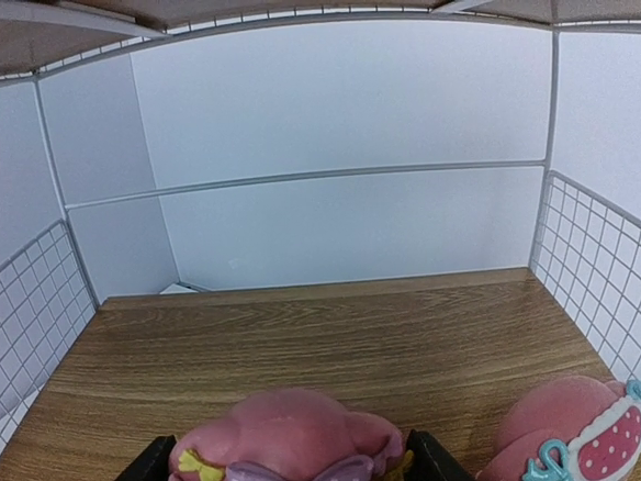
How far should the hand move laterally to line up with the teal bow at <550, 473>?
My estimate is 5.4 centimeters right.

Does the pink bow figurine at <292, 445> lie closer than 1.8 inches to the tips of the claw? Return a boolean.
True

